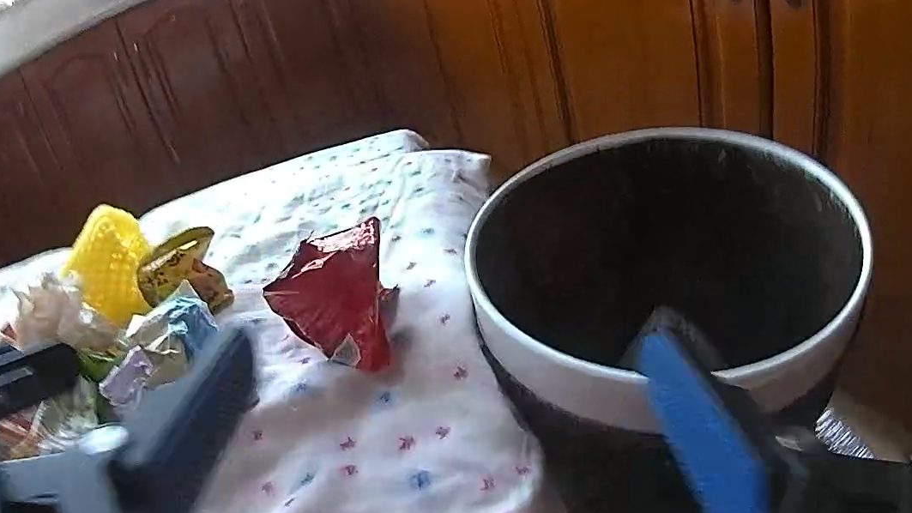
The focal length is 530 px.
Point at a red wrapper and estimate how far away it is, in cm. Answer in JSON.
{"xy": [329, 293], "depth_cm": 23.3}
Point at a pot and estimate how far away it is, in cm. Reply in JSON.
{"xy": [733, 232], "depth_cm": 30.1}
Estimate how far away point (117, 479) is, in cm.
6.0
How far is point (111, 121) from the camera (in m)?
1.376
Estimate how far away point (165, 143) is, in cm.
147.7
